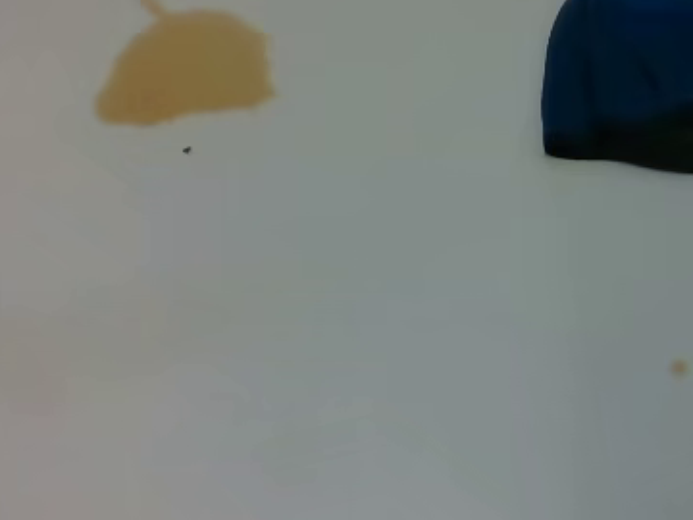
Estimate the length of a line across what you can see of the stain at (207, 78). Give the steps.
True size ≈ 8.6 cm
Edges: (120, 55), (271, 95)
Apparent size = √((271 - 120)² + (95 - 55)²) = 156 px
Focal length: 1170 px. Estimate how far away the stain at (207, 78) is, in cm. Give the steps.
Depth = focal length × true size / apparent size = 1170 × 8.6 / 156 = 64.5 cm
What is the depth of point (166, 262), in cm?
55.1
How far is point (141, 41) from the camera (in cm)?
62.4
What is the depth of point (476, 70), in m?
0.61
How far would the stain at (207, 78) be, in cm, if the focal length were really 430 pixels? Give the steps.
Depth = focal length × true size / apparent size = 430 × 8.6 / 156 = 23.7 cm
